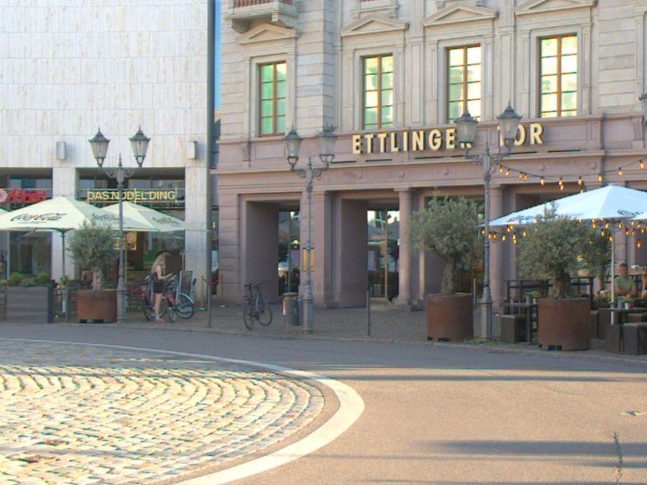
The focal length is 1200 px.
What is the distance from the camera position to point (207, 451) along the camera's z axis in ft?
29.9

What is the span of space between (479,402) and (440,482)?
4.59 metres

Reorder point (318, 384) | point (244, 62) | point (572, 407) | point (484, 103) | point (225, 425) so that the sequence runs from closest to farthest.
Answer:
point (225, 425)
point (572, 407)
point (318, 384)
point (484, 103)
point (244, 62)

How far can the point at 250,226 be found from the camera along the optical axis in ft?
124

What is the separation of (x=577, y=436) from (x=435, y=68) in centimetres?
2473

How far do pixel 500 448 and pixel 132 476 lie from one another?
305 cm

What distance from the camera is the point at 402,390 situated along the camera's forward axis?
44.9 feet

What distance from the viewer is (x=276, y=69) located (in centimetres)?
3706

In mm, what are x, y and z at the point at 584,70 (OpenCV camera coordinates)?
(6839, -4316, 31370)

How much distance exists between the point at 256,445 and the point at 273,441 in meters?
0.32

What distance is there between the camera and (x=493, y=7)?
33.1 m

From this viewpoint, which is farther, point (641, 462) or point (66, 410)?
point (66, 410)

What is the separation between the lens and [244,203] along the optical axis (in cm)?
3765

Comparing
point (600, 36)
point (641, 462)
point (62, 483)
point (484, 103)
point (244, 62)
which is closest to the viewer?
point (62, 483)

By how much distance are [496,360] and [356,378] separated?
4082mm

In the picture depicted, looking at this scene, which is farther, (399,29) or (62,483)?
(399,29)

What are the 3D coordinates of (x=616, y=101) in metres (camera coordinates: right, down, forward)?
(7.41, -3.41, 30.26)

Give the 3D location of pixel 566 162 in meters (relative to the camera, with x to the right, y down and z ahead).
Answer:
(6.25, -1.95, 30.83)

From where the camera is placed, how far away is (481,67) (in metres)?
33.2

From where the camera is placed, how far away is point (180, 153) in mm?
38969

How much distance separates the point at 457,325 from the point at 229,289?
1468 cm

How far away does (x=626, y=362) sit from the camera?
1870 centimetres

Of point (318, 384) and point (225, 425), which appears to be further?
point (318, 384)
